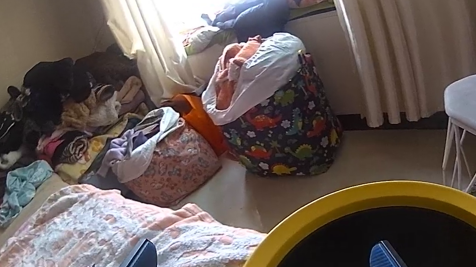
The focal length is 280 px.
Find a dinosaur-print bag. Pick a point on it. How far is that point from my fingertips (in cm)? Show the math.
Where the fingertips would meet: pixel (266, 245), depth: about 12.9 cm
Dinosaur-print bag: pixel (292, 133), depth: about 113.4 cm
Ahead = object depth - fingertip depth = 113.4 - 12.9 = 100.5 cm
Right of the fingertips: about 11.6 cm
Down from the fingertips: about -17.8 cm
Total distance = sqrt(ahead^2 + right^2 + down^2) = sqrt(100.5^2 + 11.6^2 + (-17.8)^2) = 102.7 cm
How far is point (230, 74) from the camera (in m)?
1.093
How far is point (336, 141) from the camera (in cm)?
129.4
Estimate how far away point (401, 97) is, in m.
1.092
